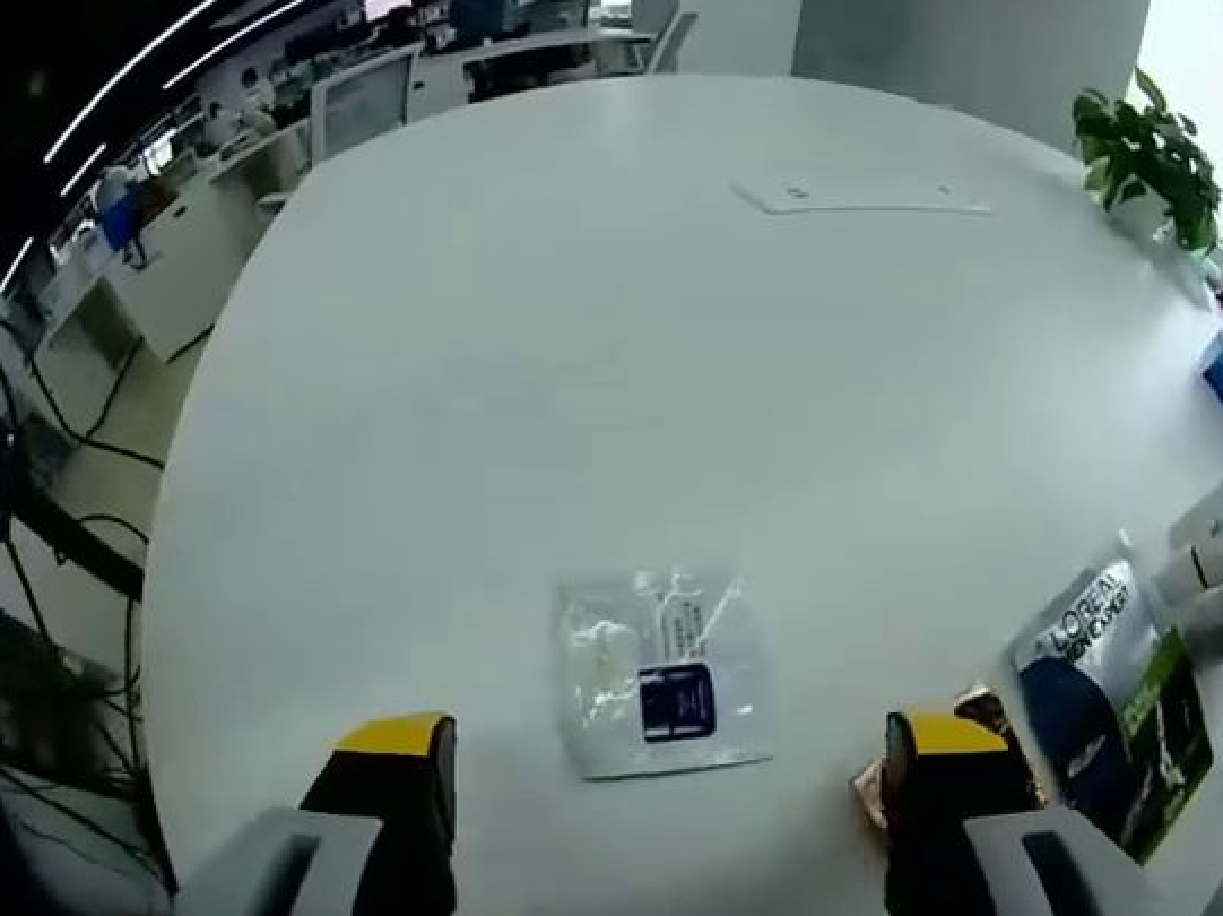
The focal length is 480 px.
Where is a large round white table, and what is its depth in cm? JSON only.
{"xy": [620, 365], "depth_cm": 20.3}
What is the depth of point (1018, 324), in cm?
24.1
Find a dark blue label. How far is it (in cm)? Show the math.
Location: (663, 672)
Opposite edges: (639, 706), (714, 698)
Apparent size = √((714 − 639)² + (706 − 698)²) = 75 px
Real size ≈ 2.3 cm
Distance from the camera = focal length × real size ÷ apparent size = 480 × 2.3 ÷ 75 = 14.7 cm
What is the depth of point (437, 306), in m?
0.229
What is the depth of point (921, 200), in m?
0.328
